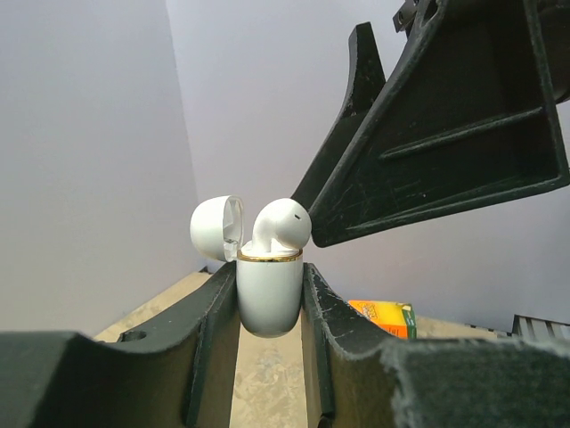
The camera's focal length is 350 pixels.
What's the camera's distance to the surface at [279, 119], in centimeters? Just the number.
73.2

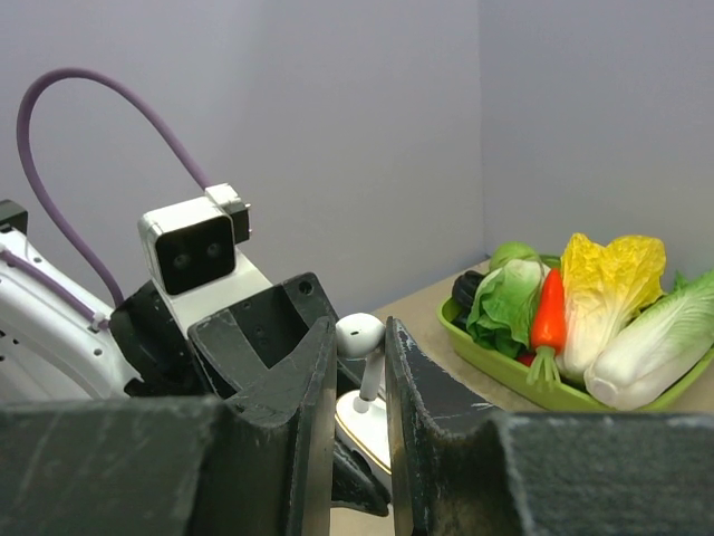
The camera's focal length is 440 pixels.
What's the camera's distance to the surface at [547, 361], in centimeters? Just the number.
53.4

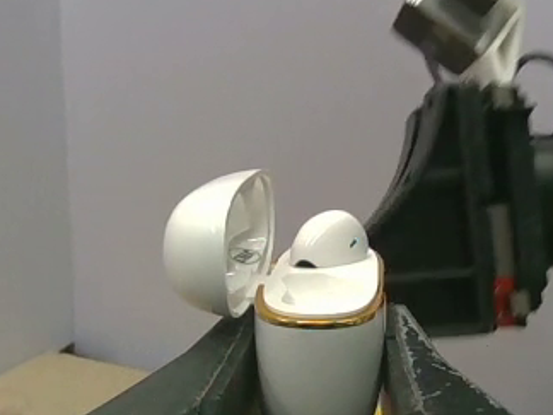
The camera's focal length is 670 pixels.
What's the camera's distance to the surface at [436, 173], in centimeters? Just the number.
25.3

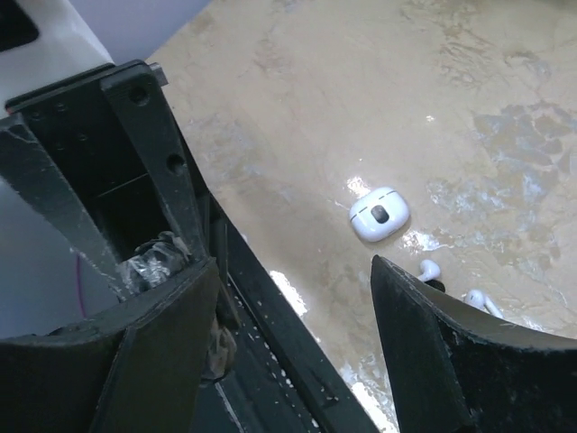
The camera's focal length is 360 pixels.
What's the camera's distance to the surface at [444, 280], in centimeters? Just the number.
31.2

